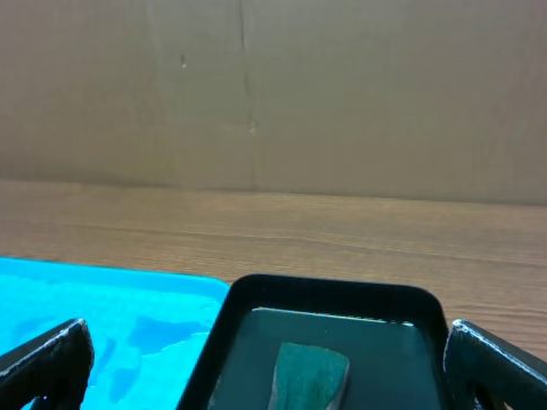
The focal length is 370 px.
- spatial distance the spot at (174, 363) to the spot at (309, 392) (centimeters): 12
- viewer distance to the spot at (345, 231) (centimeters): 52
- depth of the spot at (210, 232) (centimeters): 53
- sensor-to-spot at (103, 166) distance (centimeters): 71
